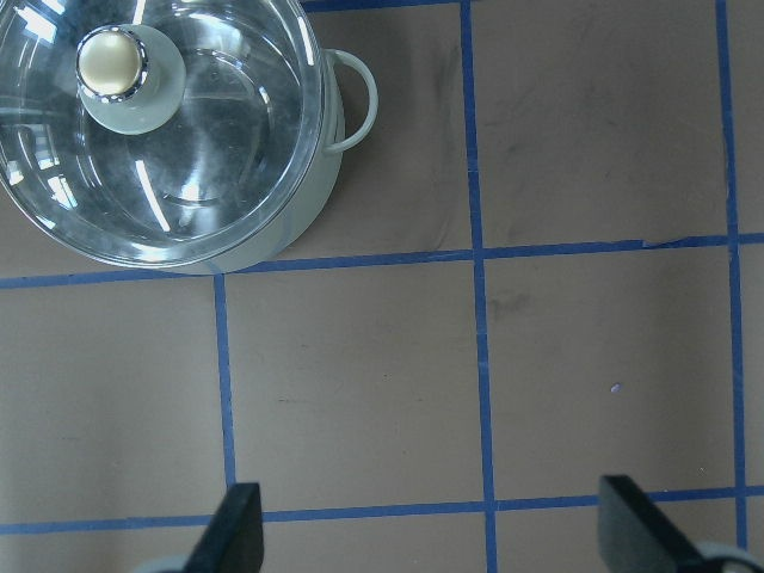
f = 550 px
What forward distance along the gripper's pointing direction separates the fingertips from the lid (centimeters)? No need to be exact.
about 30 centimeters
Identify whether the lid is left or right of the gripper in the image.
left
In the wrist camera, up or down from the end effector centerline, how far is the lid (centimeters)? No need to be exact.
up: 11 centimeters
